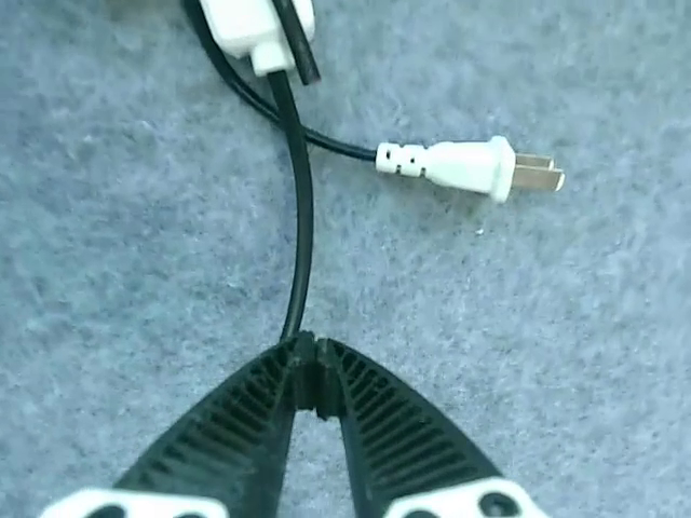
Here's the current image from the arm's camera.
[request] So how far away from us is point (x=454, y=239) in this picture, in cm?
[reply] 16.5
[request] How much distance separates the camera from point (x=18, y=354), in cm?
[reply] 16.3
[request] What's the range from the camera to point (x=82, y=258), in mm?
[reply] 160
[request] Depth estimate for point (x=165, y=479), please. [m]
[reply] 0.080
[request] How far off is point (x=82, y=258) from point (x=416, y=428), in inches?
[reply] 5.0
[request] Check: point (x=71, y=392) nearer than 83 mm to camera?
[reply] No
